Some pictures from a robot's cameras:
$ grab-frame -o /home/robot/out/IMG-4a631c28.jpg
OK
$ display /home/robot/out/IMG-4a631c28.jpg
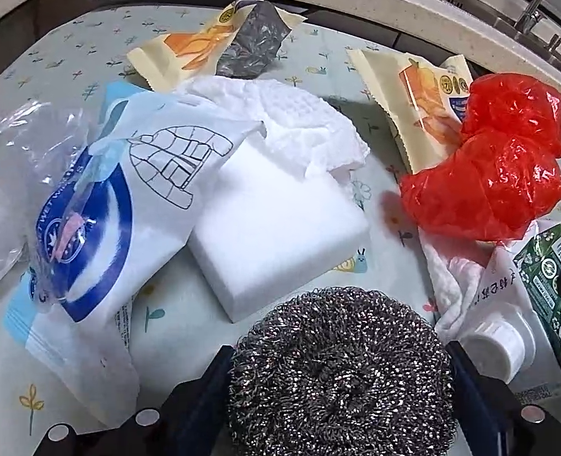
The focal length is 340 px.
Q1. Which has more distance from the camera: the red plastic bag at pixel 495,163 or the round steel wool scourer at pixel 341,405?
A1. the red plastic bag

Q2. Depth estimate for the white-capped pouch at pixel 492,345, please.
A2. about 0.109 m

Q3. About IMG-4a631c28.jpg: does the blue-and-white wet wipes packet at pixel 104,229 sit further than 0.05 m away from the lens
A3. yes

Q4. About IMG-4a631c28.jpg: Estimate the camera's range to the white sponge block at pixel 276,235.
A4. about 0.132 m

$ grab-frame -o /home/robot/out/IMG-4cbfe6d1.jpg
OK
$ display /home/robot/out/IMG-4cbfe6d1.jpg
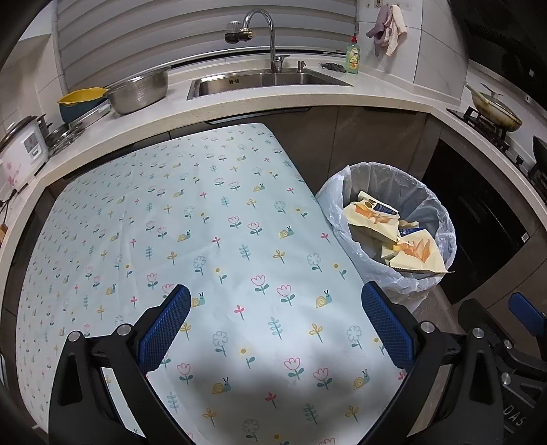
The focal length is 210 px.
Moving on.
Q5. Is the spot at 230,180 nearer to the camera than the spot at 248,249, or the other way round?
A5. the spot at 248,249

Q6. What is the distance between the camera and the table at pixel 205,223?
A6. about 0.284 m

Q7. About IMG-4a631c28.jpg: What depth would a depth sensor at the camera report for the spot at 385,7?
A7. about 0.315 m

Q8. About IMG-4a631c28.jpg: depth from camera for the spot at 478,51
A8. about 0.333 m

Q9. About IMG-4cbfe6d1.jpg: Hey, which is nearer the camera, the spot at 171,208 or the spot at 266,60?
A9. the spot at 171,208

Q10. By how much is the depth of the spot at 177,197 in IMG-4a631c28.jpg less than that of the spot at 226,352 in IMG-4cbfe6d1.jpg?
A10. 0.069 m

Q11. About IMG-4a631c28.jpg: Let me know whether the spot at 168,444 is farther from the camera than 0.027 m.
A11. yes

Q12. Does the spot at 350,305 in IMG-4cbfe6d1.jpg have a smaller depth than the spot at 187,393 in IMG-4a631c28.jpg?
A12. no

